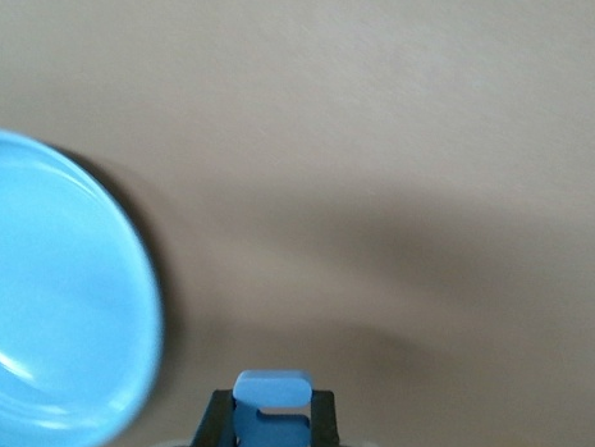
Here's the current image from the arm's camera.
**Which is further off, the blue plate near (15, 290) or the spot at pixel (250, 74)?
A: the blue plate near (15, 290)
B: the spot at pixel (250, 74)**
A

**Which is further off, the spot at pixel (511, 119) or the spot at pixel (195, 228)?
A: the spot at pixel (511, 119)
B: the spot at pixel (195, 228)**
B

**Which is further off, the spot at pixel (85, 237) or the spot at pixel (434, 62)?
A: the spot at pixel (85, 237)
B: the spot at pixel (434, 62)**
A

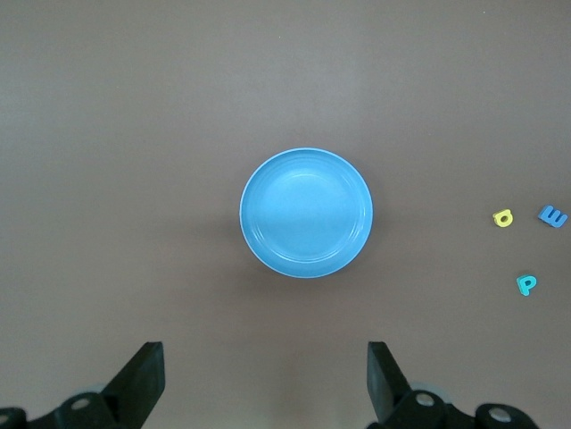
**Which is further off, the blue plate near (305, 212) or the spot at pixel (373, 397)?
A: the blue plate near (305, 212)
B: the spot at pixel (373, 397)**
A

**Which is further off, the spot at pixel (420, 387) or the spot at pixel (148, 114)?
A: the spot at pixel (420, 387)
B: the spot at pixel (148, 114)**
A

